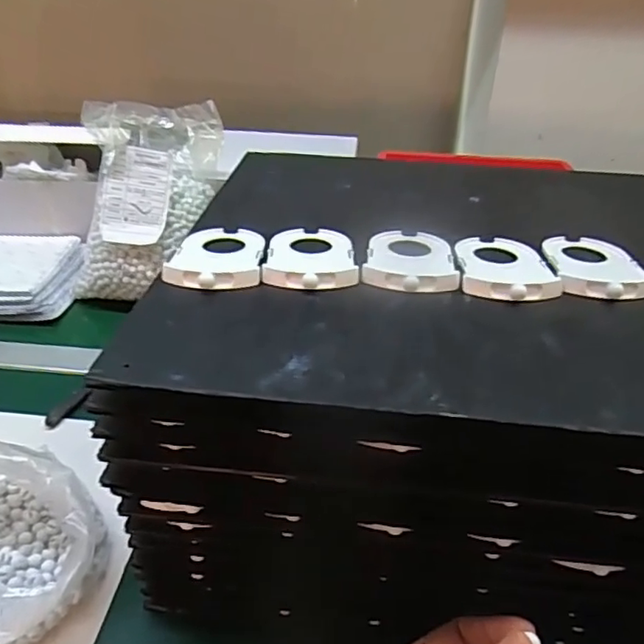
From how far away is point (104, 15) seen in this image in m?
1.595

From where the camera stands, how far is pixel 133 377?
0.278 metres

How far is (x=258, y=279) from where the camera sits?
354 millimetres

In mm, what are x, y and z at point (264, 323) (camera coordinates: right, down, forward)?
(-32, 1, 320)

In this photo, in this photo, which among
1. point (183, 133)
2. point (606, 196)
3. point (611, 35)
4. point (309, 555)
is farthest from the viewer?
point (611, 35)

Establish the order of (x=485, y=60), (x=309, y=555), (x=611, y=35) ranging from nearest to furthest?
(x=309, y=555) < (x=485, y=60) < (x=611, y=35)

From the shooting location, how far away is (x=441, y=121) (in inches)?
62.38

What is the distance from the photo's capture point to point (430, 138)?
5.315 ft

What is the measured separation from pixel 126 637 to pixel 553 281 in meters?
0.352

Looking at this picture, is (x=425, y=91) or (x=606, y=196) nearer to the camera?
(x=606, y=196)

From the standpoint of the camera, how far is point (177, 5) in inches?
62.51

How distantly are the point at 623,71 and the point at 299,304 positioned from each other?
142.0 centimetres

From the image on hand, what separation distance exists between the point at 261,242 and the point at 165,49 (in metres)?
1.518

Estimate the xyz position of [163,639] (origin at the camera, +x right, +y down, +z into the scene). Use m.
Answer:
(-0.102, 0.205, 0.372)

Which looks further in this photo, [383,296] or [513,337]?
[383,296]

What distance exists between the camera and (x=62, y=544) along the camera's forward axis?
1.327ft

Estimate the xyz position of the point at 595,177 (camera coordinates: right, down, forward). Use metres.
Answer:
(0.247, -0.130, 0.521)

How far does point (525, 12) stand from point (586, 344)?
1.619m

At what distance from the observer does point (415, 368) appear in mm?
288

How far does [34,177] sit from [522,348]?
2.133ft

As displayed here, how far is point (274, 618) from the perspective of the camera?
14.91 inches

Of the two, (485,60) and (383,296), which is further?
(485,60)

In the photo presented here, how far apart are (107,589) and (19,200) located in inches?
20.97
